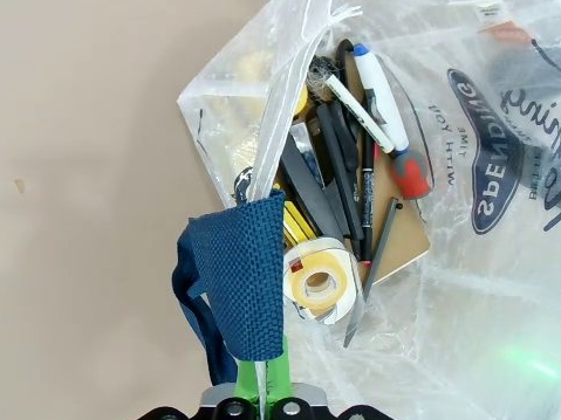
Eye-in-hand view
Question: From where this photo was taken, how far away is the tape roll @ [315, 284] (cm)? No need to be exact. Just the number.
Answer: 23

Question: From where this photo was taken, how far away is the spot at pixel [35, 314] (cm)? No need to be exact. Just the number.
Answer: 32

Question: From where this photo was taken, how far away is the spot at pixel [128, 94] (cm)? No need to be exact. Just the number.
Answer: 34

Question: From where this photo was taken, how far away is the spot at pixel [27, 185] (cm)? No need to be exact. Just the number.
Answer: 32

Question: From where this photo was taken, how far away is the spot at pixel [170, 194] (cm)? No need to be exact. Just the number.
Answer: 36

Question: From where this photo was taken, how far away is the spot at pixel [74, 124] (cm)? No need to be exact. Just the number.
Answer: 33

